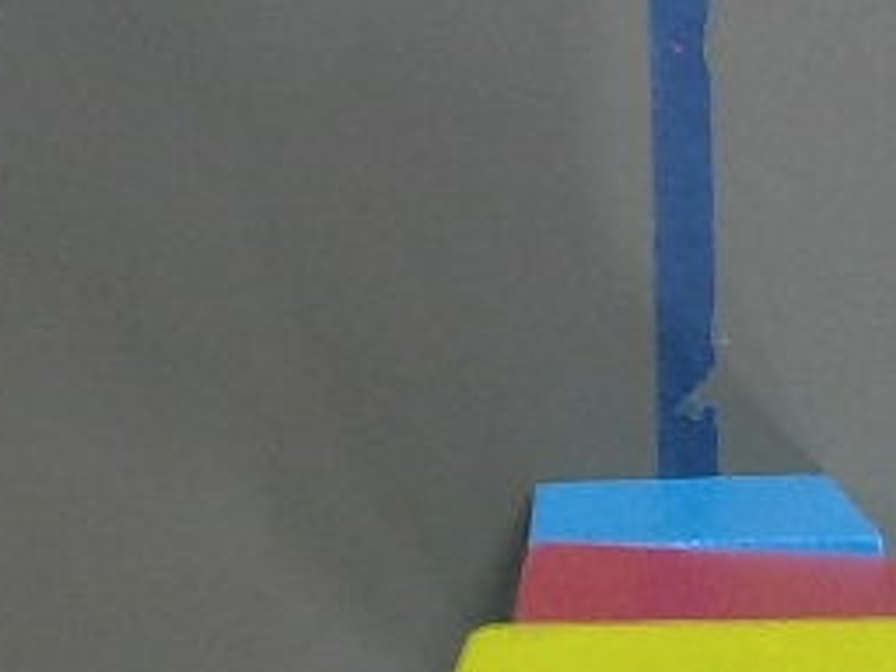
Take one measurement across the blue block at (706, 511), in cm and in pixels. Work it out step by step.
Actual size ≈ 5.1 cm
Edges: (534, 506), (863, 516)
Size in the image = √((863 - 534)² + (516 - 506)²) = 329 px
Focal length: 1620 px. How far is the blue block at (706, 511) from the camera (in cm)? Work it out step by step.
Depth = focal length × actual size / size in the image = 1620 × 5.1 / 329 = 25.1 cm
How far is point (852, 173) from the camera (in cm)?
26.8
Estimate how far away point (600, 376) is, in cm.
26.7
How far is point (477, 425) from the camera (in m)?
0.267
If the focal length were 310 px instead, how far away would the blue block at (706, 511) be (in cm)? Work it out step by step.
Depth = focal length × actual size / size in the image = 310 × 5.1 / 329 = 4.8 cm
